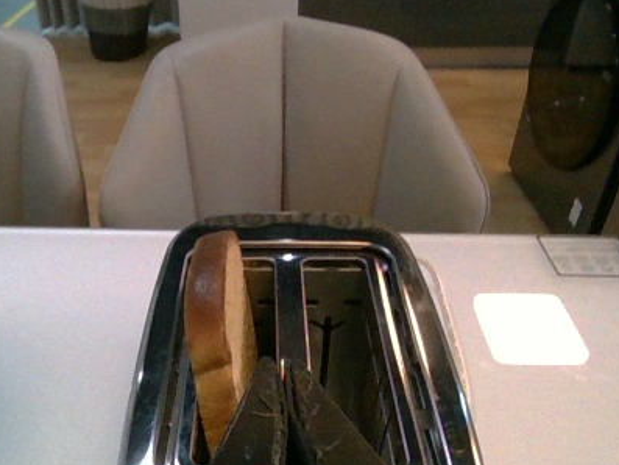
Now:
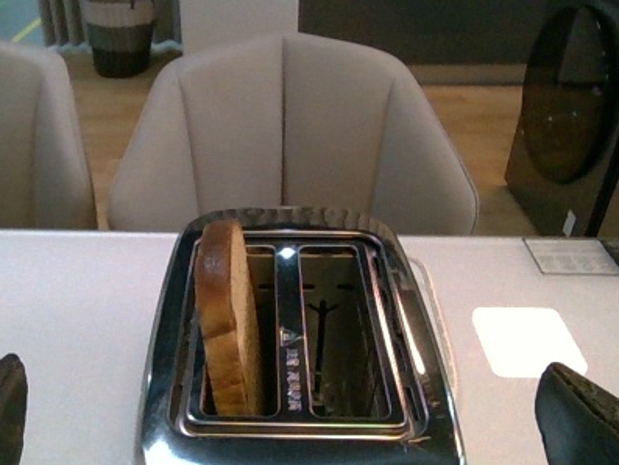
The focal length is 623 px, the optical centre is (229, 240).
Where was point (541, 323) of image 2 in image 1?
[558, 329]
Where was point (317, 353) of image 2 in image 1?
[321, 371]
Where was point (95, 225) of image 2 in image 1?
[86, 220]
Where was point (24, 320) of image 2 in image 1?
[8, 326]
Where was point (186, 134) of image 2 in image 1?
[181, 125]
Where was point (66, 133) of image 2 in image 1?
[55, 123]
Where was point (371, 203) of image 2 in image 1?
[376, 197]
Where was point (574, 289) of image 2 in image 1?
[592, 291]
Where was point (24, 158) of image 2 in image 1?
[12, 149]
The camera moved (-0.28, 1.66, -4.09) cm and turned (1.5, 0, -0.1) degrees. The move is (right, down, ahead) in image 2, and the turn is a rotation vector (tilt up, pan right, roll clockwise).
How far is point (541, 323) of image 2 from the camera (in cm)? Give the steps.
Same point in image 1: (558, 329)
Lens distortion: small
Corrected for the turn = (558, 329) rotated by (-1.5, 0, 0.1) degrees = (559, 346)
Shift in y = 346 − 323 = 23 px
Pixels from centre = 346 − 240 = 106 px
Depth = (focal length × move down − pixels from centre × move ahead) ÷ shift = (623 × 1.66 − 106 × (-4.09)) ÷ 23 = (1034.18 − (-433.54)) ÷ 23 = 1467.72 ÷ 23 = 63.8 cm
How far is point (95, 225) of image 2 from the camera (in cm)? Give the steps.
Same point in image 1: (86, 220)
Lens distortion: small
Corrected for the turn = (86, 220) rotated by (-1.5, 0, 0.1) degrees = (86, 236)
Shift in y = 236 − 225 = 11 px
Pixels from centre = 236 − 240 = -4 px
Depth = (focal length × move down − pixels from centre × move ahead) ÷ shift = (623 × 1.66 − (-4) × (-4.09)) ÷ 11 = (1034.18 − 16.36) ÷ 11 = 1017.82 ÷ 11 = 92.5 cm
